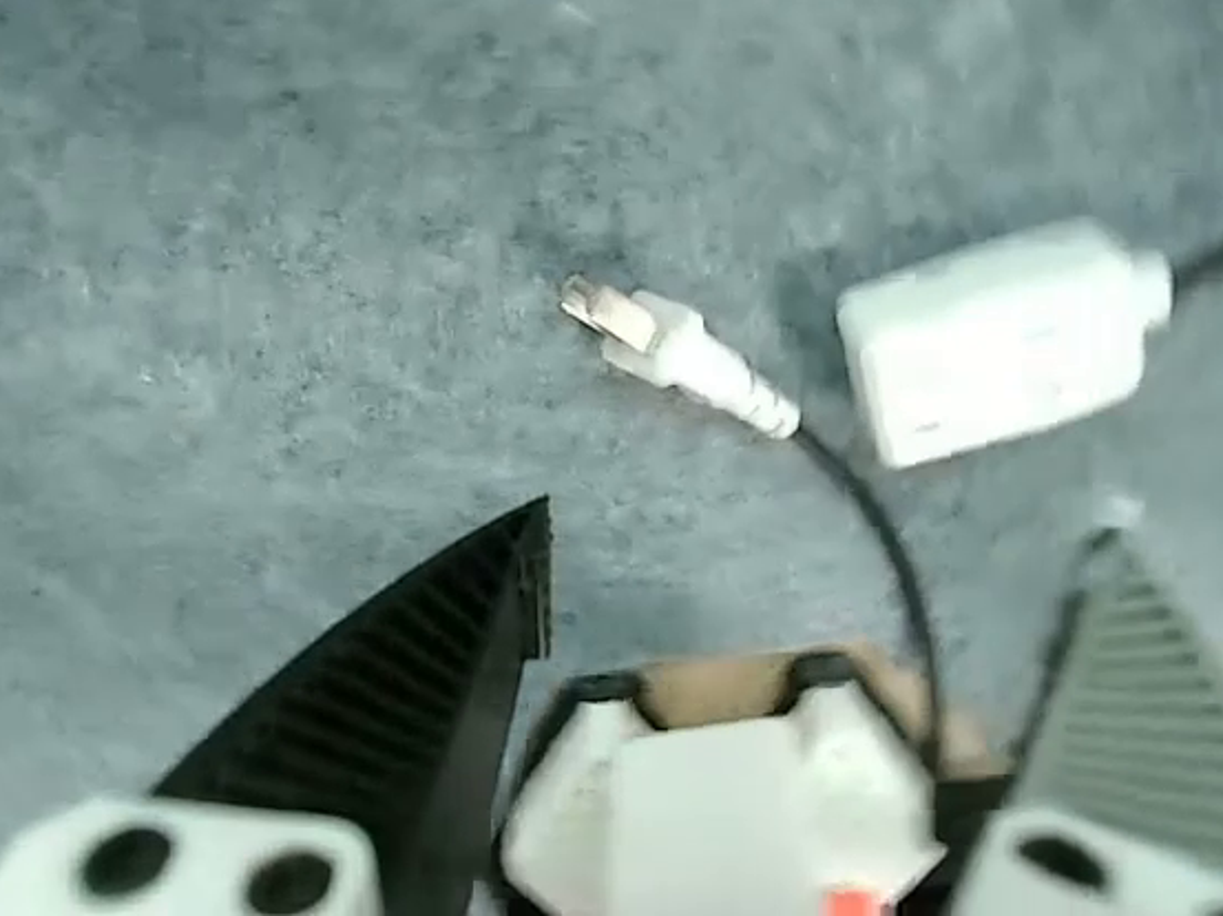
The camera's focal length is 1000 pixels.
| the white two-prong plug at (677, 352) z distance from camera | 0.18 m |
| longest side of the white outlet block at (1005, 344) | 0.06 m |
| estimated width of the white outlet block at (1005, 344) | 0.04 m |
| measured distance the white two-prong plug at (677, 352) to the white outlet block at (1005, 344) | 0.06 m |
